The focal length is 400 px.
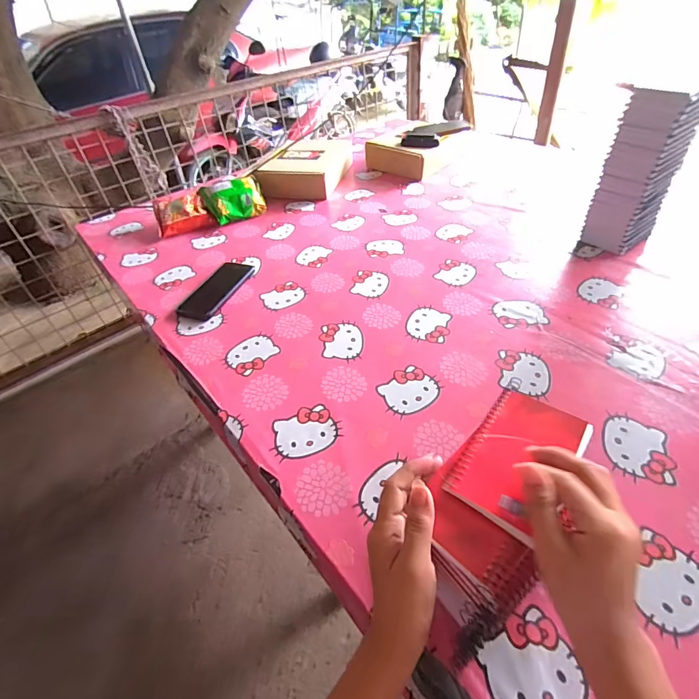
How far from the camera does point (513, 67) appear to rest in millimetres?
1604

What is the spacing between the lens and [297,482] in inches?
19.14

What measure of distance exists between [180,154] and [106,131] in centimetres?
20.8

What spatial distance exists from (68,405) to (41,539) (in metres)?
0.497

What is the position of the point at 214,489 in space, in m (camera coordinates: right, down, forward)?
(-0.456, 0.466, 1.433)

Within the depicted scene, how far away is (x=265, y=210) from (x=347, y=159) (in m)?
0.336

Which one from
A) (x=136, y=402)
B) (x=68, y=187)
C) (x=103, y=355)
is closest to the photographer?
(x=68, y=187)

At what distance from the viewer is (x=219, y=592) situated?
122.1cm

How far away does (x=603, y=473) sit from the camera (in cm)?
30.0

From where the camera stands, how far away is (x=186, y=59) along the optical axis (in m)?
1.918

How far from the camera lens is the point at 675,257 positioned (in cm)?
156.0

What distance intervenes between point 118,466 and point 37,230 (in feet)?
2.824

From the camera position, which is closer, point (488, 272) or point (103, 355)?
point (488, 272)

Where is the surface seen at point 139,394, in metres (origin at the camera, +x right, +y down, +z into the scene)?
(-0.746, 0.149, 1.476)

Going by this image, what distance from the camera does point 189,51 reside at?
6.200ft

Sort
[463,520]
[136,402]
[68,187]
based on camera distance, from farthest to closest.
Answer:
[136,402], [68,187], [463,520]

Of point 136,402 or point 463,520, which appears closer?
point 463,520

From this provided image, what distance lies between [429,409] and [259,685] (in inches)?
38.60

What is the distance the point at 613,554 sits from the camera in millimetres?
255

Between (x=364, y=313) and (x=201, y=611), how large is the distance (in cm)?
103.1

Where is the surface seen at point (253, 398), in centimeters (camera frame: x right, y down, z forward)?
(-13.4, 6.5, 58.0)

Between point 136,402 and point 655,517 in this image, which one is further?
point 136,402

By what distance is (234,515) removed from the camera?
4.448 feet
